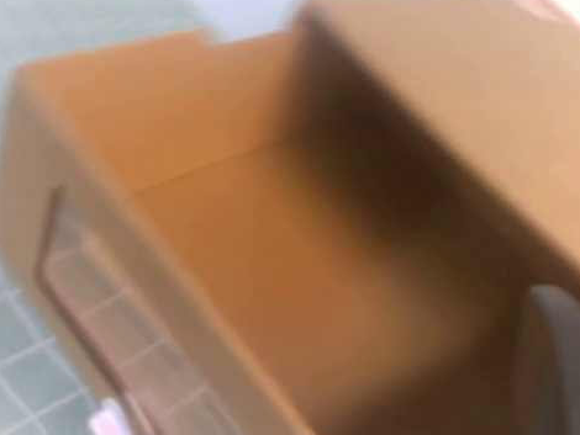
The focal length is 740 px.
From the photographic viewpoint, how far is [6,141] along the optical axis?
0.371 metres

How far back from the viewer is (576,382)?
0.073 meters

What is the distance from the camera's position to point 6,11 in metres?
0.813

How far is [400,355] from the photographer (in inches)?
18.78

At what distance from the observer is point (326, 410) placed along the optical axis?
0.449 meters

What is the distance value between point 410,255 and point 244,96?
161 mm

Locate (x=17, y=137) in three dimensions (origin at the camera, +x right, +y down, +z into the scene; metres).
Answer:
(-0.130, -0.038, 0.360)

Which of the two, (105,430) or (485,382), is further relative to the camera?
(485,382)

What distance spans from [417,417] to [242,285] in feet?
0.448

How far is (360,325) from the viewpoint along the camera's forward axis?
48.6 cm

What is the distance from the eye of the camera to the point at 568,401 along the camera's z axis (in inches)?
2.72

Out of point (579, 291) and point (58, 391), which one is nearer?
point (579, 291)

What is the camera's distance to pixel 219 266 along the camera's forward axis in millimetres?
492

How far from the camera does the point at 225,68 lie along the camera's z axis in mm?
452

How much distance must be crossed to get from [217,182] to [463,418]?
22.6cm

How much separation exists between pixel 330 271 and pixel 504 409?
0.458 ft

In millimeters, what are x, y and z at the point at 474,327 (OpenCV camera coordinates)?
(122, 73, 496)

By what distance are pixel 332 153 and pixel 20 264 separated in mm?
254

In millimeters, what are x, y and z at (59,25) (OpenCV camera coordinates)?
(-256, -215, 835)

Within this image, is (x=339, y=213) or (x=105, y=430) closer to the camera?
(x=105, y=430)

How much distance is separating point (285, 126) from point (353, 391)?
0.205 m
